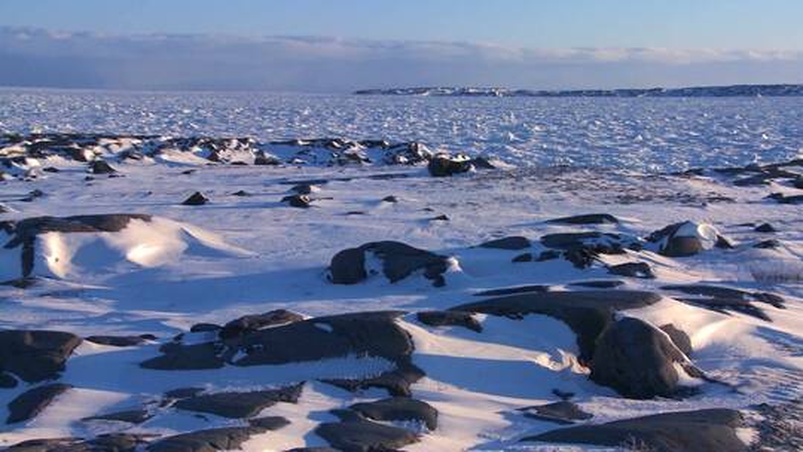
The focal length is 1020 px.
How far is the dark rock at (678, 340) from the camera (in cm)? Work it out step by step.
Edge pixels: (663, 324), (691, 354)
True size ≈ 23.1 cm
Apparent size = √((691 − 663)² + (354 − 324)²) = 41 px
Depth = focal length × true size / apparent size = 1020 × 23.1 / 41 = 574.7 cm
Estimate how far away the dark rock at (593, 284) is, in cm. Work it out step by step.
Edge pixels: (568, 284), (624, 284)
True size ≈ 38.4 cm
Apparent size = 624 − 568 = 56 px
Depth = focal length × true size / apparent size = 1020 × 38.4 / 56 = 699.4 cm
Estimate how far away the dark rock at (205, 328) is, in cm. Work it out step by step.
Edge pixels: (189, 327), (222, 326)
True size ≈ 18.5 cm
Apparent size = √((222 − 189)² + (327 − 326)²) = 33 px
Depth = focal length × true size / apparent size = 1020 × 18.5 / 33 = 571.8 cm
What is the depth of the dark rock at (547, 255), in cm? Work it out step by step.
Edge pixels: (536, 258), (560, 253)
True size ≈ 19.5 cm
Apparent size = √((560 − 536)² + (258 − 253)²) = 25 px
Depth = focal length × true size / apparent size = 1020 × 19.5 / 25 = 795.6 cm
